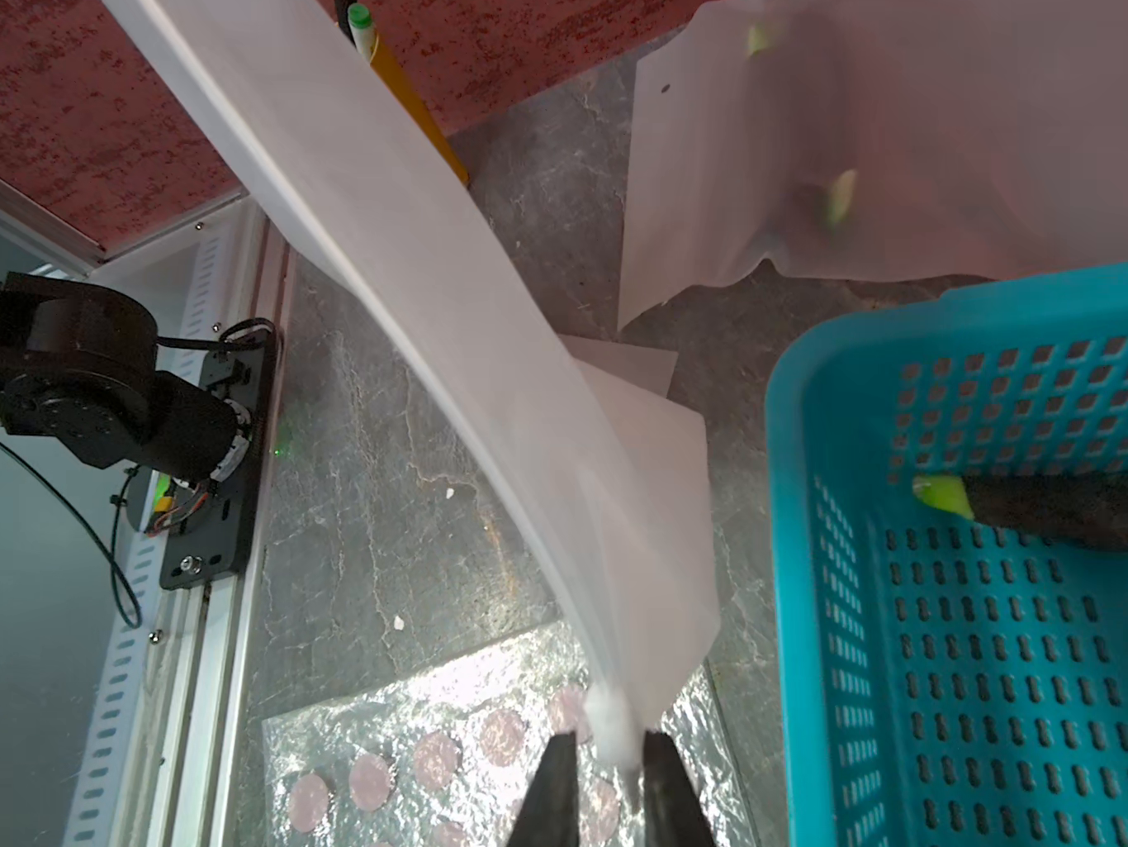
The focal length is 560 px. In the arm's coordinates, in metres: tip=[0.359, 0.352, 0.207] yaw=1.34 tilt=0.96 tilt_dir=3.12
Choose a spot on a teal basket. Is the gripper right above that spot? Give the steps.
Teal basket: at (1102, 750)
Where the gripper would land: (614, 770)
Gap right in the picture ≈ 0.145 m
Gap up in the picture ≈ 0.005 m
Picture right, in the arm's axes = (cos(yaw), sin(yaw)) = (cos(1.34), sin(1.34)) = (0.229, 0.973)
Picture up, in the arm's axes = (-sin(yaw), cos(yaw)) = (-0.973, 0.229)
Move = gap right × picture right + gap up × picture up = 0.145 × (0.229, 0.973) + 0.005 × (-0.973, 0.229) = (0.028, 0.142) m
New position = tip + move = (0.359, 0.352) + (0.028, 0.142) = (0.387, 0.494) m
Distance to move = √(0.028² + 0.142²) = 0.145 m
Lined up (within 0.02 m)? 0.145 ≥ 0.02, so no
